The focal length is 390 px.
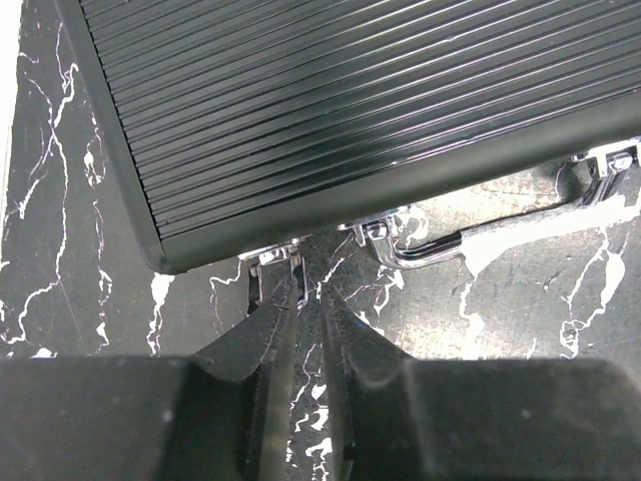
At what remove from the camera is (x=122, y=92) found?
153 millimetres

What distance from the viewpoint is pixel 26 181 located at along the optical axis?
23.7 cm

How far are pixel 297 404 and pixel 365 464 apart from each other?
0.602 ft

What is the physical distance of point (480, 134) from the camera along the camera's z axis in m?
0.136

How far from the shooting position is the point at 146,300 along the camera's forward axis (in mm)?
235

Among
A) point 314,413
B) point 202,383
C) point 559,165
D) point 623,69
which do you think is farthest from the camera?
point 314,413

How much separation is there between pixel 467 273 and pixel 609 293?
0.070 meters

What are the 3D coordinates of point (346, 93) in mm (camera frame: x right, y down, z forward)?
(12, -54, 141)

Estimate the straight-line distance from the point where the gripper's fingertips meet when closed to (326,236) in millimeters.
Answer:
69

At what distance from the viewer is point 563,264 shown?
0.198m

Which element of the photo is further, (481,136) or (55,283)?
(55,283)

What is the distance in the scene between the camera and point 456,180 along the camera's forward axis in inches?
5.56

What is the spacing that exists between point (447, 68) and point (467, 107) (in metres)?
0.015

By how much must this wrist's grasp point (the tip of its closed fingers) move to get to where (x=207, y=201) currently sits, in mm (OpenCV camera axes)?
(-39, -34, 3)

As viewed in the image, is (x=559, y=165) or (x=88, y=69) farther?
(x=559, y=165)

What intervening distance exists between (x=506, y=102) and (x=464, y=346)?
0.426 feet

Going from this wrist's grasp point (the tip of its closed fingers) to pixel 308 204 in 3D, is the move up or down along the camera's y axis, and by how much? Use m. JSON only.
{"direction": "up", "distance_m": 0.033}

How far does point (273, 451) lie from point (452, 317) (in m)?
0.157

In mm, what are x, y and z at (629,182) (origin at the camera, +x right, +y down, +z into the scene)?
(154, -30, 188)

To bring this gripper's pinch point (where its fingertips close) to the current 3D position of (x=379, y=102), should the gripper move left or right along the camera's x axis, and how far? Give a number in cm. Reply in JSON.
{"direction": "right", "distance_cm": 2.5}

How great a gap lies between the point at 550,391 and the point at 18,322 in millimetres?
307

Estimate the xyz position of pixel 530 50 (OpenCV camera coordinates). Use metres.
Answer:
(0.073, -0.065, 0.131)

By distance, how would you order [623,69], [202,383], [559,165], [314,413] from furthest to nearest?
1. [314,413]
2. [559,165]
3. [623,69]
4. [202,383]

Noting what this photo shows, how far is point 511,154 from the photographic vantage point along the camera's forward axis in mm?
137

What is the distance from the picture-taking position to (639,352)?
0.648 ft

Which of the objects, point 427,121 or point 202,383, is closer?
point 202,383

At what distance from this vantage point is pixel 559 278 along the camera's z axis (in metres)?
0.199
